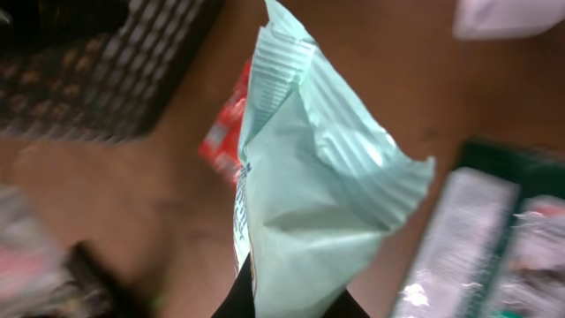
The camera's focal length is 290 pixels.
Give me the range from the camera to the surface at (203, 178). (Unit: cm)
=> Roughly 47.0cm
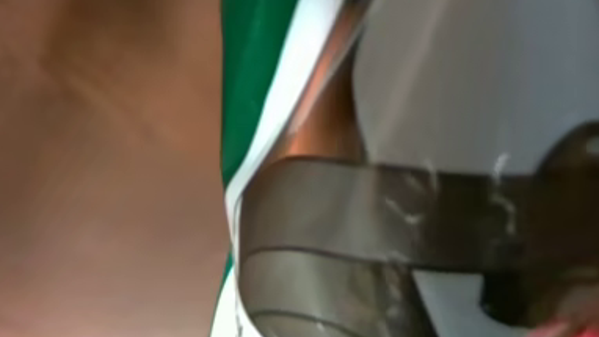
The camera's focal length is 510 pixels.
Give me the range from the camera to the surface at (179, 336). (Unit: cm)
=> Roughly 41.7cm
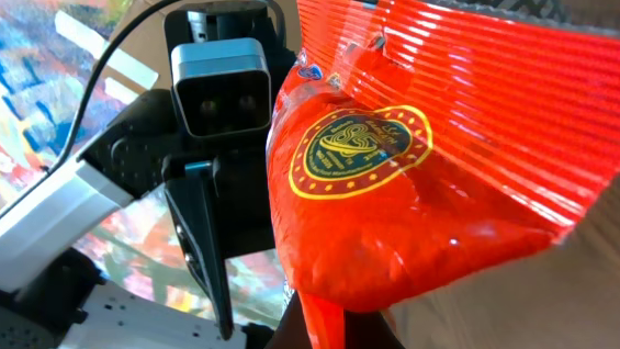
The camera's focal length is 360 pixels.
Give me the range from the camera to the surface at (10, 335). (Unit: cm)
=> Roughly 34.4cm
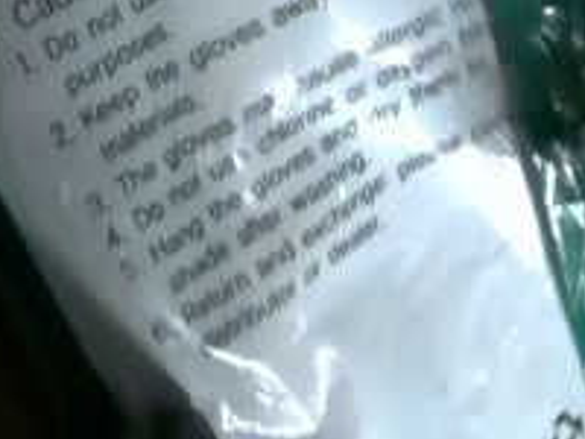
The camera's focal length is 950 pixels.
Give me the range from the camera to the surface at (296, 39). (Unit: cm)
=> Roughly 8.8cm
